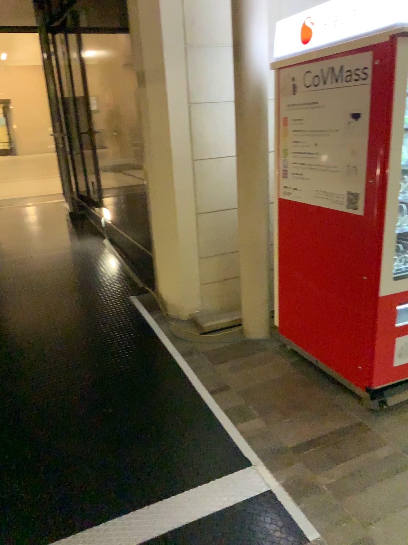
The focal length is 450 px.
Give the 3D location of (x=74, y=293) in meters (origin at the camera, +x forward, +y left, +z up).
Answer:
(3.87, 1.10, -0.23)

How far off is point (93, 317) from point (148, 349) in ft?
2.18

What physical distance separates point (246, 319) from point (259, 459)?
129 centimetres

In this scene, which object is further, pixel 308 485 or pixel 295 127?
pixel 295 127

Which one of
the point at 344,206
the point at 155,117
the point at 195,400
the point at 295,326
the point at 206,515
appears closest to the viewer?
the point at 206,515

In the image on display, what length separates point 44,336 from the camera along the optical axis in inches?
126

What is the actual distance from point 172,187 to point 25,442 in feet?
6.43

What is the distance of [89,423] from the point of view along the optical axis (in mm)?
2340

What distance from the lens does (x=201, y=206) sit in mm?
3504

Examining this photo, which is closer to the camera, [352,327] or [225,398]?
[352,327]

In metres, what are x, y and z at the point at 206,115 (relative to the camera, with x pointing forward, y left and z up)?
(3.33, -0.02, 1.12)

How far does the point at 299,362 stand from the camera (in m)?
2.95

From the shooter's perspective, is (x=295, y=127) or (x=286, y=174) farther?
(x=286, y=174)

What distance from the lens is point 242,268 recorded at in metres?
3.17

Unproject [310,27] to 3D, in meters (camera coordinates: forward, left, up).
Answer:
(2.37, -0.56, 1.25)

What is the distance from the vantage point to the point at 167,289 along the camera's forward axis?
370 cm

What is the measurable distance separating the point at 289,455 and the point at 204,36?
274 centimetres

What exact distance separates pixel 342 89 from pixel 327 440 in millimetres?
1719

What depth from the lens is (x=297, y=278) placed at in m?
2.86

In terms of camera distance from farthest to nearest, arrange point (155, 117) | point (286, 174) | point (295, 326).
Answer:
1. point (155, 117)
2. point (295, 326)
3. point (286, 174)

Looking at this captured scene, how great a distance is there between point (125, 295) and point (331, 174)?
83.3 inches

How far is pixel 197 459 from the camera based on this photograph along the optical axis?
2.08m

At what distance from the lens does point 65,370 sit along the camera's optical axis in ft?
9.20
